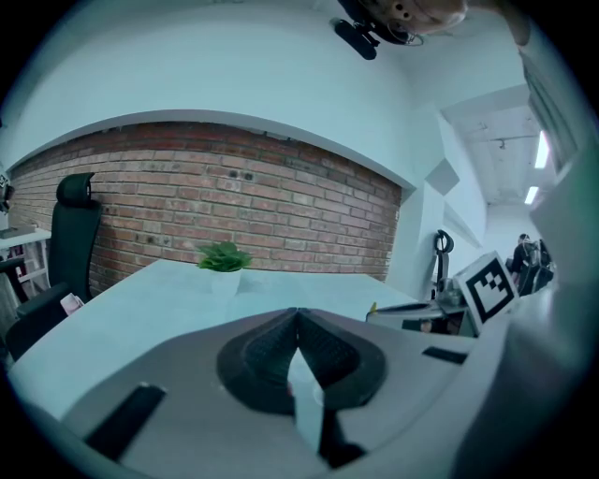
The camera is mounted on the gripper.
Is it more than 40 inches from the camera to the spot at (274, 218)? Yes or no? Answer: No.
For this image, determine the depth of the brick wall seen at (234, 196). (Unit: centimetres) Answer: Roughly 59.7 centimetres from the viewpoint.
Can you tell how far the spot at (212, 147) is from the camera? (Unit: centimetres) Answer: I'd estimate 52.7 centimetres.
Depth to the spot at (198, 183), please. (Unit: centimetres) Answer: It's 53.7 centimetres away.
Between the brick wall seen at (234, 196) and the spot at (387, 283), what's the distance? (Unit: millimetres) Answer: I'd say 1181 millimetres.
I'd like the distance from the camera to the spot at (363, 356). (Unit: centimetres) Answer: Estimated at 4.3 centimetres.
